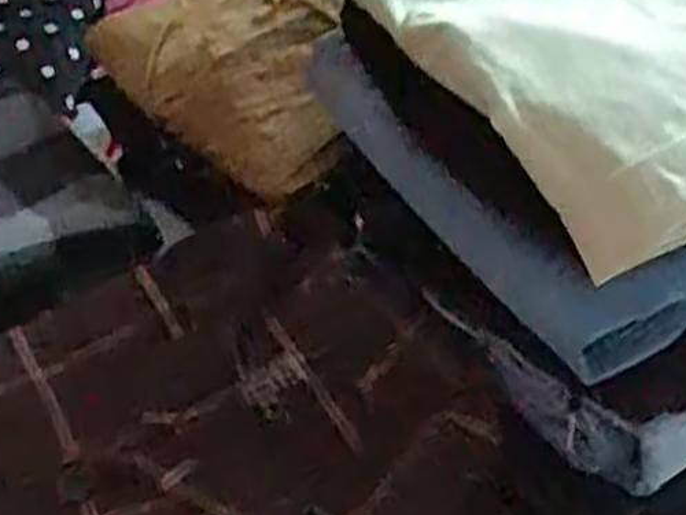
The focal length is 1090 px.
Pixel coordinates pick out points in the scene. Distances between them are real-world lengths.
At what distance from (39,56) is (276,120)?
269 mm

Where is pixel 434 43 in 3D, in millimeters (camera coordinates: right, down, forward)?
(39, -90, 455)

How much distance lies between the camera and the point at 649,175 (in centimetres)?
40.1

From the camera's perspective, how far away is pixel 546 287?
43.6 centimetres

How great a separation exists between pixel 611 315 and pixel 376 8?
16.3cm

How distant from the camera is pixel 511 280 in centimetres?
45.0

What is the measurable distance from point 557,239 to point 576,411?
0.107m

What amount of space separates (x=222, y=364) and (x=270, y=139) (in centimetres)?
15.5

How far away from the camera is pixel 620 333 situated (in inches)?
17.11

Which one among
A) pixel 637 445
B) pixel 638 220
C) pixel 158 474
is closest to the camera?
pixel 638 220

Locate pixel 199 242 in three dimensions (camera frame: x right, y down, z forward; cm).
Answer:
(-8.7, -0.9, 67.0)

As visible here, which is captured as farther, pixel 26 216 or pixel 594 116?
pixel 26 216

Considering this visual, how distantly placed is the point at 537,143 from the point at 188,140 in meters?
0.334

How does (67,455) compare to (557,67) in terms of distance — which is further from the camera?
(67,455)

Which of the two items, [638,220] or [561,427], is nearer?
[638,220]

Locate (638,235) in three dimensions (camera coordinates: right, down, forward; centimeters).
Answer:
(11.4, -0.8, 41.1)

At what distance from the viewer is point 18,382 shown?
1.956 ft

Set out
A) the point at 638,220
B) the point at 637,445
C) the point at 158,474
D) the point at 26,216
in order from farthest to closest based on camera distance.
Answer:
the point at 26,216 → the point at 158,474 → the point at 637,445 → the point at 638,220

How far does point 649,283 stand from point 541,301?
4.4 cm

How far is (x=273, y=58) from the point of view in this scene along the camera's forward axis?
673mm

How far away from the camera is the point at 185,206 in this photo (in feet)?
2.279

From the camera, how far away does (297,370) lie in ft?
1.925

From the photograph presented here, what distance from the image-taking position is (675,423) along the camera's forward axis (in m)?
0.494
